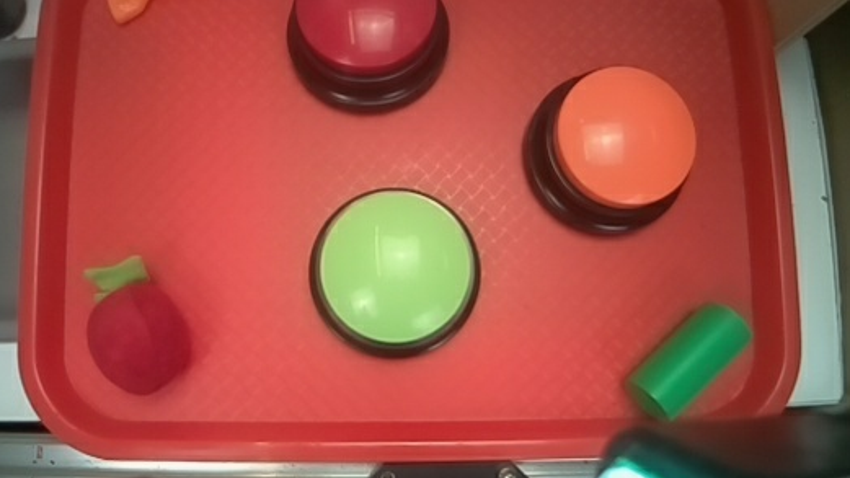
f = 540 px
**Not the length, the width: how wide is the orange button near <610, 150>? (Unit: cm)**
7.1 cm.

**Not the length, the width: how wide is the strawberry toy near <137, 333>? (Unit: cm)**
4.4 cm.

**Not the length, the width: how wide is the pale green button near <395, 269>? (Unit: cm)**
8.1 cm.

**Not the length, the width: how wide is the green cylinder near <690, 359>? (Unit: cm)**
3.1 cm.

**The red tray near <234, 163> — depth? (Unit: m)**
0.285 m.

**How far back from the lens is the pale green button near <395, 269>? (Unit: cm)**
25.7 cm.

